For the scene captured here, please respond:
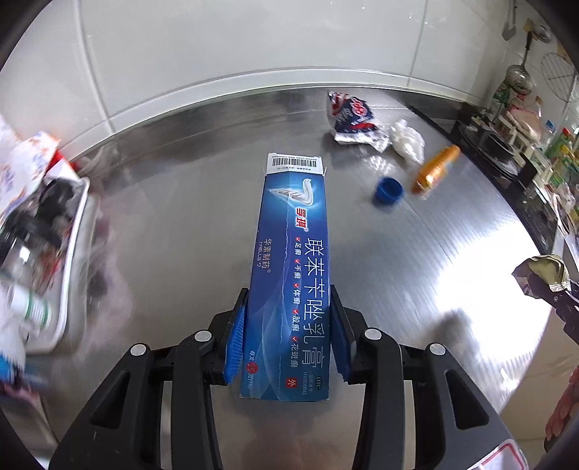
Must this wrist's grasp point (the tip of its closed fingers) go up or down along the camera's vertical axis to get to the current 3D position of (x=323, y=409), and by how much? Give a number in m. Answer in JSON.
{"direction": "down", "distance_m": 0.089}

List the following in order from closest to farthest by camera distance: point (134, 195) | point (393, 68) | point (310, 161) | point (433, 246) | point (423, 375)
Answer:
point (423, 375) < point (310, 161) < point (433, 246) < point (134, 195) < point (393, 68)

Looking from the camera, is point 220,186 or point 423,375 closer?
point 423,375

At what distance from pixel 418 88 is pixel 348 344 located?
0.58 m

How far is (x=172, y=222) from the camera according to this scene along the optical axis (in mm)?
207

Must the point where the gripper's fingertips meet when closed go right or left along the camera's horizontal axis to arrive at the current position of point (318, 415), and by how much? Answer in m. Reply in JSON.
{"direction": "right", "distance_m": 0.022}

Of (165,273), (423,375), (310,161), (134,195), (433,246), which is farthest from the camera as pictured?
(134,195)

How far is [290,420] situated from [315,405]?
0.069 ft

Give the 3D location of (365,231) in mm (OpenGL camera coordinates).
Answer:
(75, 6, -208)

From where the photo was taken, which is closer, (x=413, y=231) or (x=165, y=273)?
(x=165, y=273)

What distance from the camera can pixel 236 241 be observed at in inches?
7.80

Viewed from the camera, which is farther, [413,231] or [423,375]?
[413,231]

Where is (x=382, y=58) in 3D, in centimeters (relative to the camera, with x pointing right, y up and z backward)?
(18.3, 34.8, -29.7)

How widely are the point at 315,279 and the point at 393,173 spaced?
0.23 meters

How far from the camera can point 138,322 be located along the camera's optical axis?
5.90 inches

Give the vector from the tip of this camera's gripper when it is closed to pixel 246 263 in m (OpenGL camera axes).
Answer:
(-0.035, 0.013, -0.056)

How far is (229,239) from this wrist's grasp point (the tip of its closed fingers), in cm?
9.3

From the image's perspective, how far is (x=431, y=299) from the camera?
6.66 inches

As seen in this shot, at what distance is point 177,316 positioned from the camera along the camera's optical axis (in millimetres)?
157

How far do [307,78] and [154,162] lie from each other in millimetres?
278

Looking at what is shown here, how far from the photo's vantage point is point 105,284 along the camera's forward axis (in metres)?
0.17

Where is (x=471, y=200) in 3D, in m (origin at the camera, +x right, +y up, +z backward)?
(0.276, 0.055, -0.247)

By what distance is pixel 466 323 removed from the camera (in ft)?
0.50

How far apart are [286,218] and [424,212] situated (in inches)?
7.58

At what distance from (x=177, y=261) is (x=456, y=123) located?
66.6 centimetres

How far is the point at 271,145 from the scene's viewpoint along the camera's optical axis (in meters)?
0.28

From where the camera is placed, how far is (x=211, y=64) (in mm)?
229
